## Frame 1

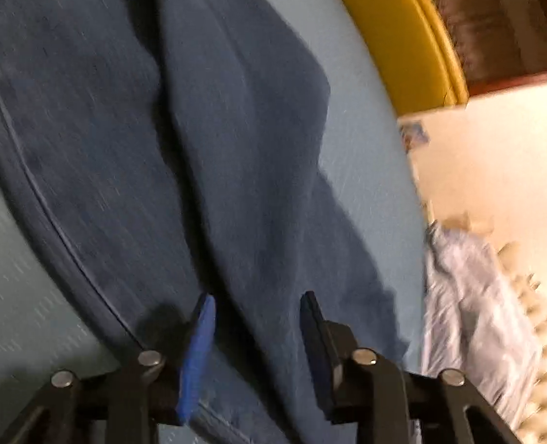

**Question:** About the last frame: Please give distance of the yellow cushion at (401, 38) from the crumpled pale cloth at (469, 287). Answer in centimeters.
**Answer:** 118.9 cm.

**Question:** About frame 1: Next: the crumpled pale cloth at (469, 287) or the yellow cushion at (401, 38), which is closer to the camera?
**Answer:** The crumpled pale cloth.

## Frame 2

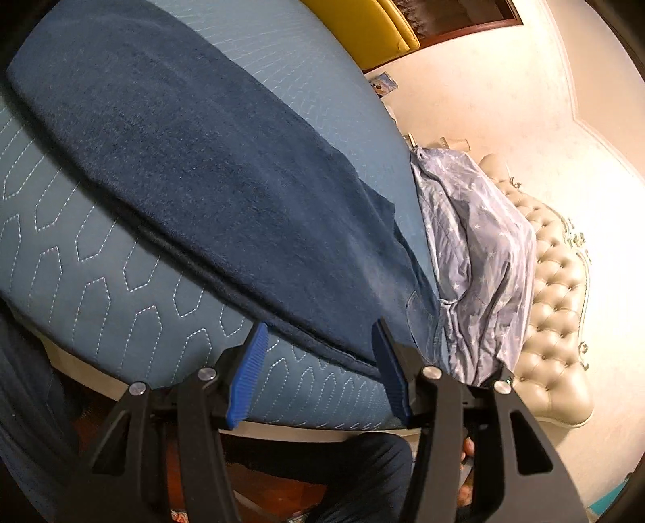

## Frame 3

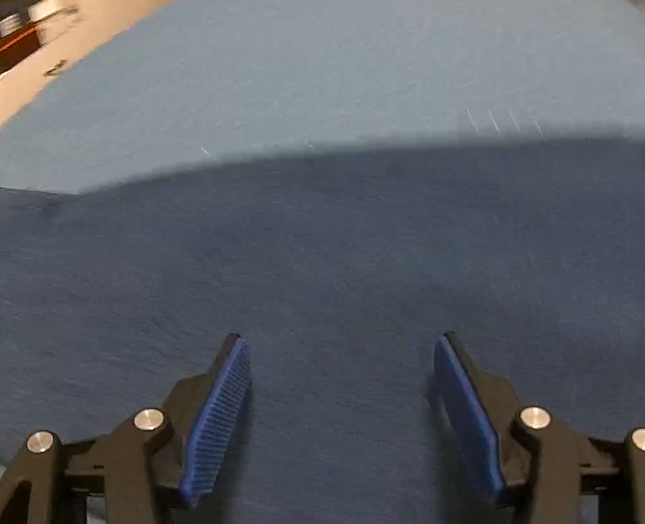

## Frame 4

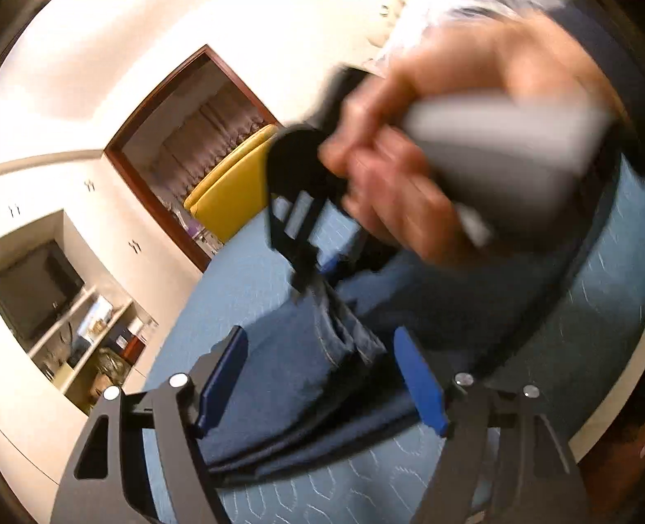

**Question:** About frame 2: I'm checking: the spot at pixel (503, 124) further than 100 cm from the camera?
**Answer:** Yep.

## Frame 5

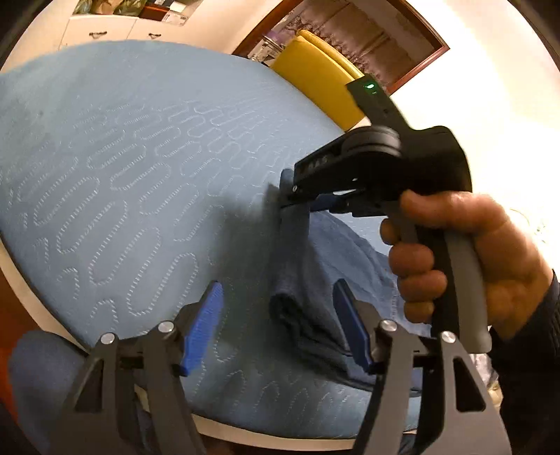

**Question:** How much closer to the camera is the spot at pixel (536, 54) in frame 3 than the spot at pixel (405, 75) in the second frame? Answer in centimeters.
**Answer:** 127.4 cm.

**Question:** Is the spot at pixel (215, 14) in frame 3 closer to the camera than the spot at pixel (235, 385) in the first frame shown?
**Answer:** Nope.

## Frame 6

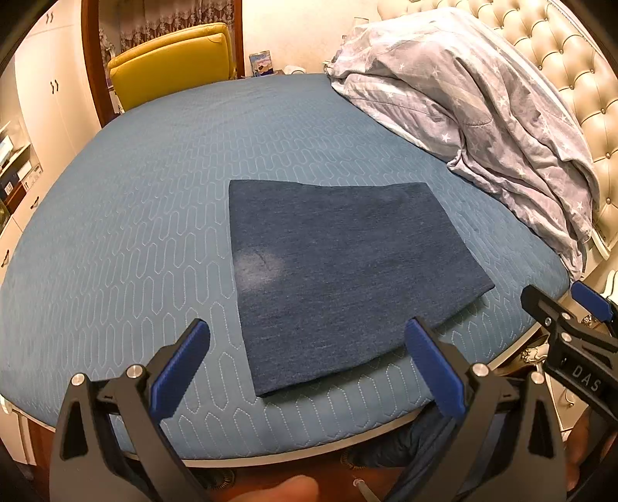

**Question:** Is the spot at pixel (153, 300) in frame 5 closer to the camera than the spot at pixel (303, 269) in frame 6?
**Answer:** Yep.

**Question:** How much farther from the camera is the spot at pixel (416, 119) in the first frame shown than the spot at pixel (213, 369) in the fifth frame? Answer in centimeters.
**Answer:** 184.5 cm.

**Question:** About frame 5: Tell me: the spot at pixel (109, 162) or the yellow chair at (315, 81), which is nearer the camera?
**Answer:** The spot at pixel (109, 162).

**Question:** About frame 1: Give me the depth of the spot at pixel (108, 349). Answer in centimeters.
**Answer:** 10.4 cm.

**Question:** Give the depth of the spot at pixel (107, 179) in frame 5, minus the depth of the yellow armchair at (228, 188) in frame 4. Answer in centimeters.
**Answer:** -139.2 cm.

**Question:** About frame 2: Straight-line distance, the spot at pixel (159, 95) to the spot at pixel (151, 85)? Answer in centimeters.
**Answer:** 1.4 cm.

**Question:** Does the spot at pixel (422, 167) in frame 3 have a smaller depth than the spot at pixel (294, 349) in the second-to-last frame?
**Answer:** Nope.

